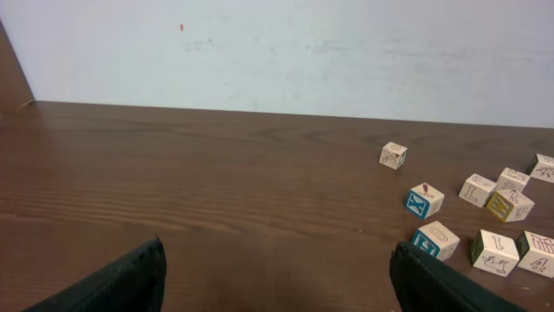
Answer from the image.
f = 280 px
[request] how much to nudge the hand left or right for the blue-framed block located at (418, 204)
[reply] right by 175 mm
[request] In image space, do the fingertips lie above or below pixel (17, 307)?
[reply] above
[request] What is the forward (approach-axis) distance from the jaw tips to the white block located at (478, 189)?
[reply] 244 mm
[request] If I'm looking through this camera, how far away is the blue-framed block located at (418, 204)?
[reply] 350 mm
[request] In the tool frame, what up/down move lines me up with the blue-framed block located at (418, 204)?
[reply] down by 135 mm
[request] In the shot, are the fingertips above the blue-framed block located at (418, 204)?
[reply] no
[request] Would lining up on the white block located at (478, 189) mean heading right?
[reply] yes
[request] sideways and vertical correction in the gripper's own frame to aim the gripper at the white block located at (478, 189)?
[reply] right by 266 mm, down by 130 mm
